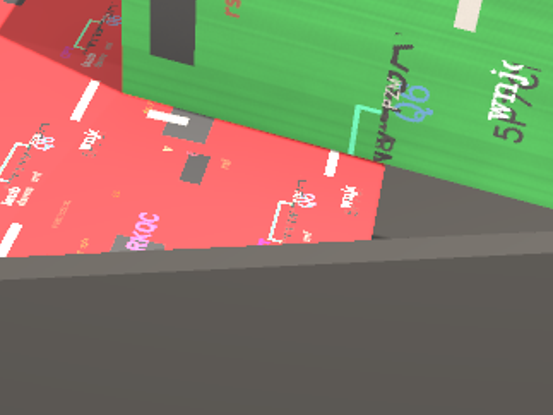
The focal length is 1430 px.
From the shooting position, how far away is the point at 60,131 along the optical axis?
1.397 feet

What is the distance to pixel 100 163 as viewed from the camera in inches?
16.36

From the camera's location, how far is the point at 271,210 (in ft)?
1.344

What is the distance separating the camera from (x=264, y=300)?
314mm

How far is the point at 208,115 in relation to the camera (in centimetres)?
44.3

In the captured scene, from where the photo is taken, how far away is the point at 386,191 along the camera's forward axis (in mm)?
605

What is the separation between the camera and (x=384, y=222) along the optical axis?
58.8 cm

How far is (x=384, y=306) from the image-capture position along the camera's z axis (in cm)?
31.9
